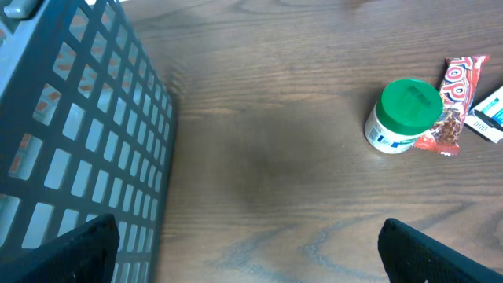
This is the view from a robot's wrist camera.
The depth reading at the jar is 0.286m.
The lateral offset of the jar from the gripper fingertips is 0.172m right.
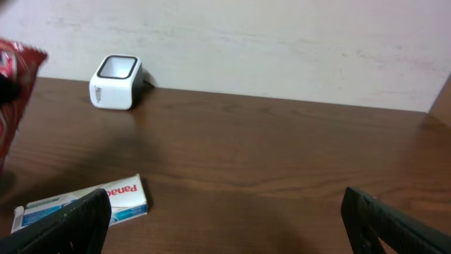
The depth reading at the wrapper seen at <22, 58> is 0.222m.
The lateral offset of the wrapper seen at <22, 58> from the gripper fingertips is 0.198m left.
